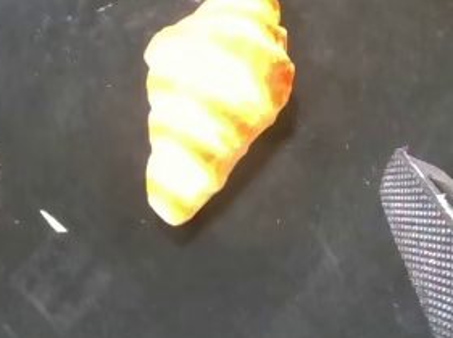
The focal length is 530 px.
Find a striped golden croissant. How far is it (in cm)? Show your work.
Location: (216, 92)
Edges: (149, 101), (289, 99)
Span in the image = √((289 − 149)² + (101 − 99)²) = 140 px
Physical span ≈ 7.7 cm
Depth = focal length × physical span / span in the image = 530 × 7.7 / 140 = 29.1 cm
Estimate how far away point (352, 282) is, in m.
0.27
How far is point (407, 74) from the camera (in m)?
0.29
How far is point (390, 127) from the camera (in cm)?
28.5
